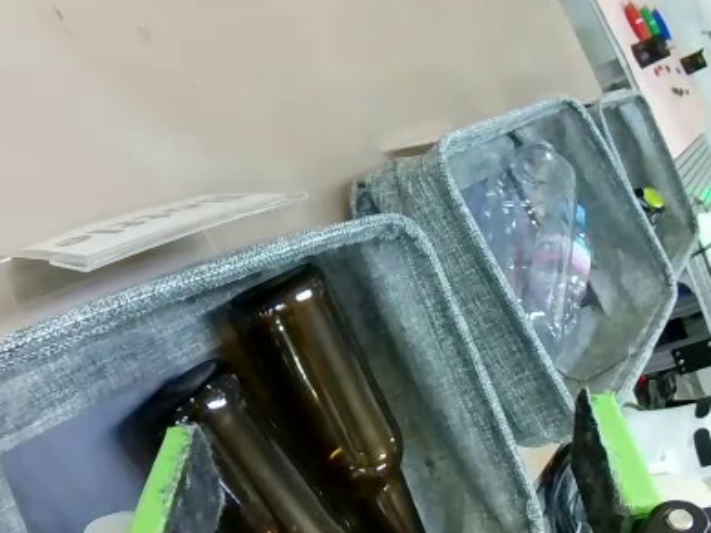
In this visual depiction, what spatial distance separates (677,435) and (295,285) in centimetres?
73.3

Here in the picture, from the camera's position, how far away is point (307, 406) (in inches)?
12.94

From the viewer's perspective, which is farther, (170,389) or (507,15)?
(507,15)

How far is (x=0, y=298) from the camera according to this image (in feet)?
0.88

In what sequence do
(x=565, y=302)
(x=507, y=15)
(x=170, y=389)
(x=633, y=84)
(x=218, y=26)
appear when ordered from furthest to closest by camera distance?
1. (x=633, y=84)
2. (x=507, y=15)
3. (x=565, y=302)
4. (x=218, y=26)
5. (x=170, y=389)

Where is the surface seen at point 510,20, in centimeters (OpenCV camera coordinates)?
(20.0, -31.6, 80.0)

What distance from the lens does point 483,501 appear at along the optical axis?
386 mm

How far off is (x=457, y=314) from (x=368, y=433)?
3.39 inches

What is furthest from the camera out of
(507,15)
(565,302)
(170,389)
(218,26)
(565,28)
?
(565,28)

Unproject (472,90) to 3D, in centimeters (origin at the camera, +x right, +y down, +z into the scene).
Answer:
(11.9, -17.9, 65.3)

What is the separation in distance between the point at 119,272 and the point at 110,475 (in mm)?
99

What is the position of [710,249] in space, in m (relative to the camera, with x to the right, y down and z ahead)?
(1.029, -0.047, 1.742)

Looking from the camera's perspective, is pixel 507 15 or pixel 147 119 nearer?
pixel 147 119

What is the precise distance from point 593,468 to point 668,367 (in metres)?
2.02

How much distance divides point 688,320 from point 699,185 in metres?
0.48

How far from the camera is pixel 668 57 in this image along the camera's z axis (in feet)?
6.62

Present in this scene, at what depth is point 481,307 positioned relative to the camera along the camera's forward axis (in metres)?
0.40

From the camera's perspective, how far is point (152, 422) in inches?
11.74

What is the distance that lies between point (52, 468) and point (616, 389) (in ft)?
1.21

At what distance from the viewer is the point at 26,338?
20.3cm

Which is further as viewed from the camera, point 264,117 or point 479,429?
point 264,117

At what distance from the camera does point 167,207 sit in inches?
13.54

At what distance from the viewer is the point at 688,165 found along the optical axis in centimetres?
190.6
